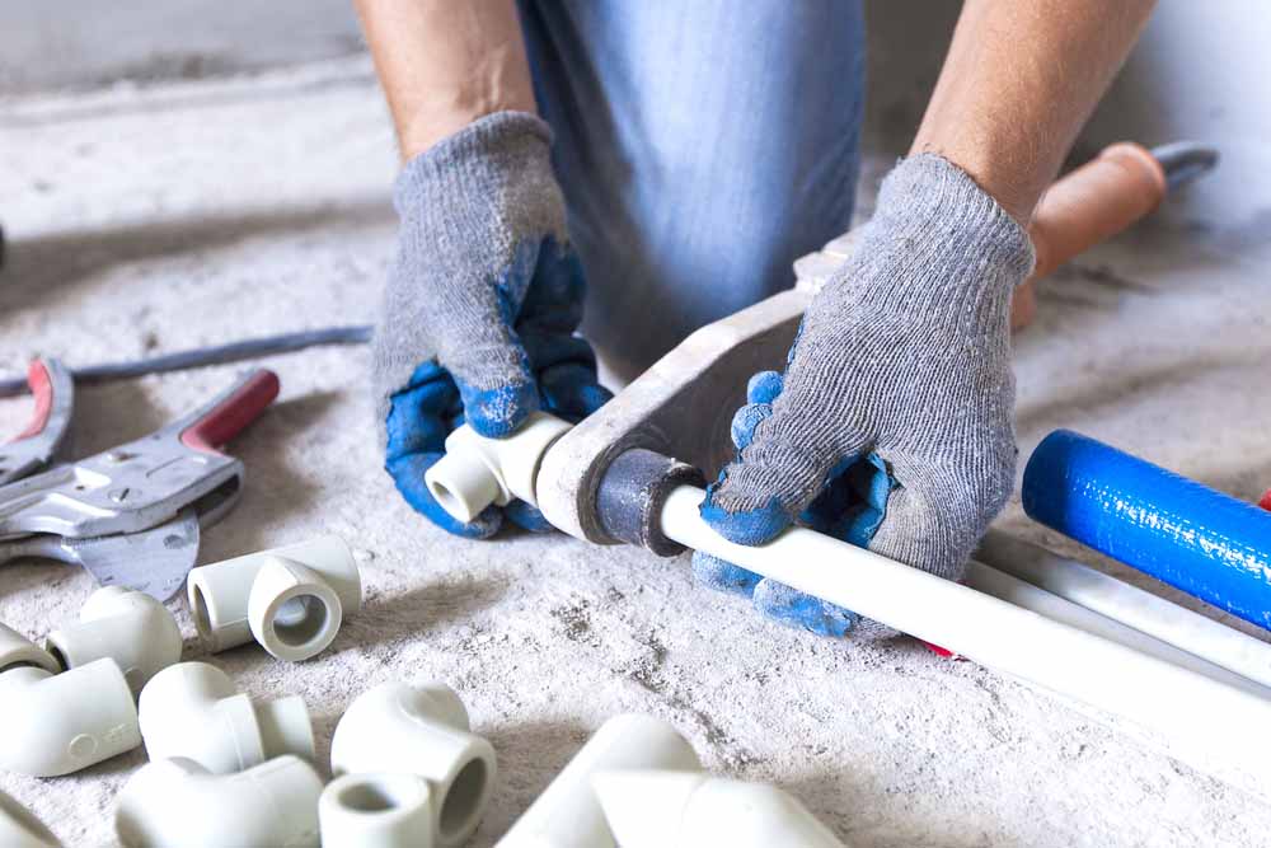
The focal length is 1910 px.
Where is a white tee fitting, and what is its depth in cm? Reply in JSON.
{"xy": [219, 721], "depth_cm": 58.7}
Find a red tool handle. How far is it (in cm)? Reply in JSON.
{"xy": [231, 413], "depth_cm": 81.4}
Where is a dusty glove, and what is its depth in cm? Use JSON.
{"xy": [885, 398], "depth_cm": 64.8}
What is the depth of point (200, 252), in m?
1.066
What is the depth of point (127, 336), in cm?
94.7
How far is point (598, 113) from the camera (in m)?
0.890
